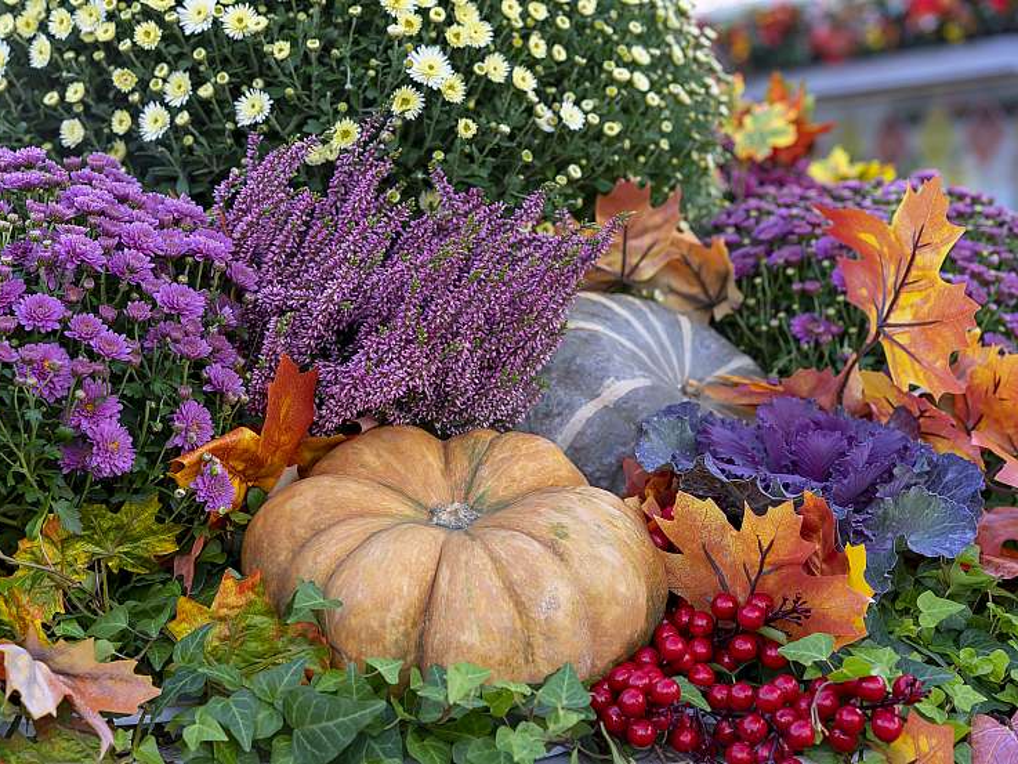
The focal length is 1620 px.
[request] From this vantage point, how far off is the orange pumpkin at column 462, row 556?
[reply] about 38.5 inches
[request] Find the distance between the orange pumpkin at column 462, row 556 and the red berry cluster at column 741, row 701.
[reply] about 7.2 inches
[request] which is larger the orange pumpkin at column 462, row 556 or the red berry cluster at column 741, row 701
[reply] the orange pumpkin
